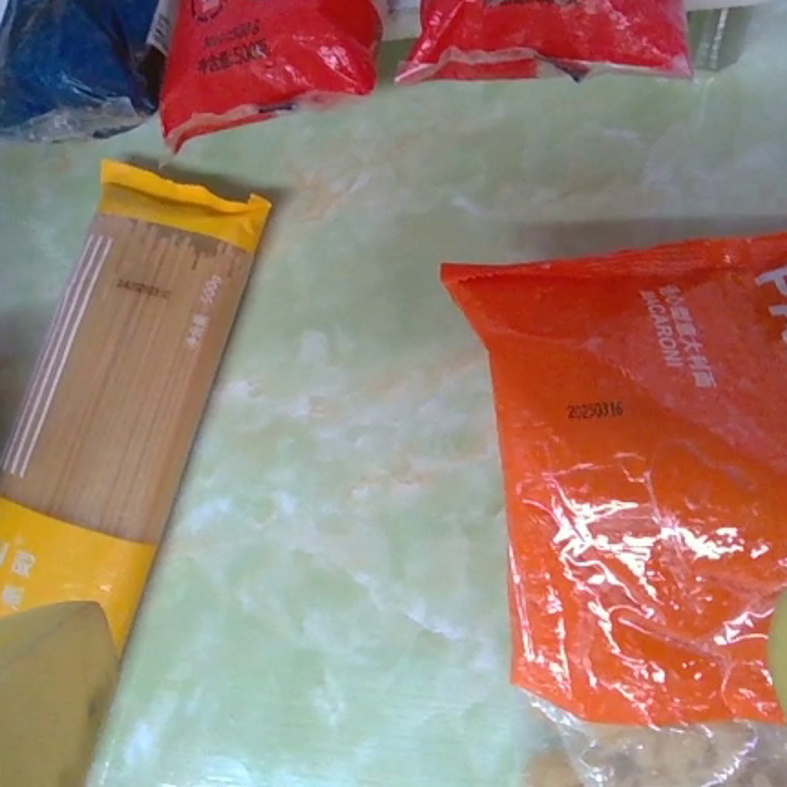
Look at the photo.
**Question:** To get the orange bag seen at (x=740, y=420) out of the picture by the shortest sideways route, do I slide it left or right?
**Answer:** right

**Question:** Were the orange bag seen at (x=740, y=420) exchanged with an item placed at the very middle of the picture, in which direction, right or left, would the orange bag seen at (x=740, y=420) be carried?
**Answer:** left

